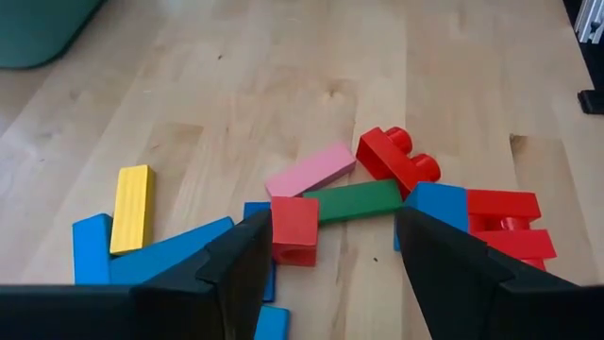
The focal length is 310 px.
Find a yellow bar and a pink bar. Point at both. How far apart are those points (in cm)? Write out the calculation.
Yellow bar: pixel (133, 215), depth ≈ 23.4 cm
Pink bar: pixel (319, 169), depth ≈ 25.0 cm
Offset in the image plane ≈ 14.8 cm
Depth offset = 25.0 - 23.4 = 1.6 cm
Total distance = √(offset in the image plane² + depth offset²) = √(14.8² + 1.6²) = 14.9 cm
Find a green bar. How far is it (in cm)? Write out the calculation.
Location: (357, 201)
Edges: (351, 186), (356, 218)
Span in pixels = √((356 - 351)² + (218 - 186)²) = 32 px
Actual span ≈ 2.5 cm
Depth = focal length × actual span / span in pixels = 310 × 2.5 / 32 = 24.2 cm
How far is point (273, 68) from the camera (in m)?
0.323
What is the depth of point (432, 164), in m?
0.234
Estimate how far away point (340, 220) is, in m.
0.235
